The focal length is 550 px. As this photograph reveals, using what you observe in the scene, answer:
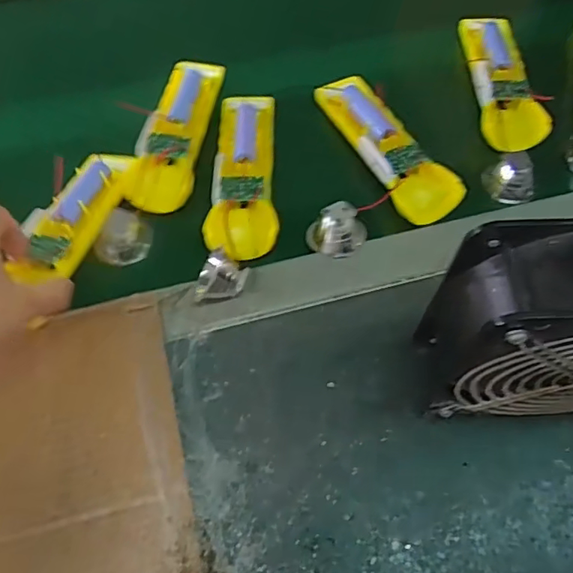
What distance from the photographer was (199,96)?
460 millimetres

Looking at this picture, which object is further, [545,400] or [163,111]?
[163,111]

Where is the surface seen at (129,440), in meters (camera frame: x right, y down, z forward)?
(-0.098, 0.096, 0.341)

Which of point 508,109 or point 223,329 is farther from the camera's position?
point 508,109

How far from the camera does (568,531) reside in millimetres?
319

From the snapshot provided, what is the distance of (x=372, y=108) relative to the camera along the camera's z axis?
0.433 metres

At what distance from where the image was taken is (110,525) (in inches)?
12.54

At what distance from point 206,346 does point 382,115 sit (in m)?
0.223

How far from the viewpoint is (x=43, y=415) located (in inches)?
13.72

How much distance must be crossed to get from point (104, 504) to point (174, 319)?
12.3 centimetres

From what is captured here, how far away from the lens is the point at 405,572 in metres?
0.313

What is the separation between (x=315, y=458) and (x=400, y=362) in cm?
8.3

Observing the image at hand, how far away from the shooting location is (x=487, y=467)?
0.337 metres

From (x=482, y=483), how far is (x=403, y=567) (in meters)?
0.069

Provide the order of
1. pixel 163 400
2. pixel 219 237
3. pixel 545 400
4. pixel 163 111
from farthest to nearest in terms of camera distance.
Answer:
pixel 163 111, pixel 219 237, pixel 163 400, pixel 545 400

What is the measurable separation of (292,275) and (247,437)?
12.3 cm

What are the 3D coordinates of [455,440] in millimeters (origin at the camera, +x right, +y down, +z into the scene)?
(106, 97, 344)

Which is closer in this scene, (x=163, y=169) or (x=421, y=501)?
(x=421, y=501)

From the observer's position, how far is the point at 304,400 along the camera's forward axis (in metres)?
0.357

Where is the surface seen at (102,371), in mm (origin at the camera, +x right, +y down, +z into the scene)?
(-122, 56, 362)

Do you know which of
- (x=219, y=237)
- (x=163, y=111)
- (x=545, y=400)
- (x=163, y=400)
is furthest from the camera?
(x=163, y=111)

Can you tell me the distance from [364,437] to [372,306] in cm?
8.8

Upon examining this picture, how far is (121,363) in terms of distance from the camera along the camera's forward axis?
36.5cm
